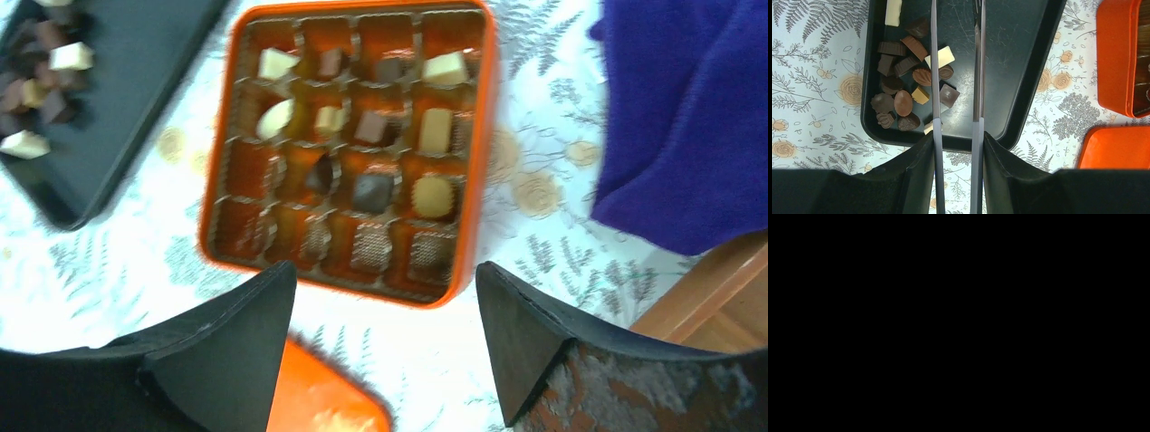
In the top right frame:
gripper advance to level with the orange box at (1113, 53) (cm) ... 16.5
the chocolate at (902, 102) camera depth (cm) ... 26.6
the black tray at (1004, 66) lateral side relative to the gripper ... right
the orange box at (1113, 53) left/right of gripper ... right
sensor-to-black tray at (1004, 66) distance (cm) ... 29.2
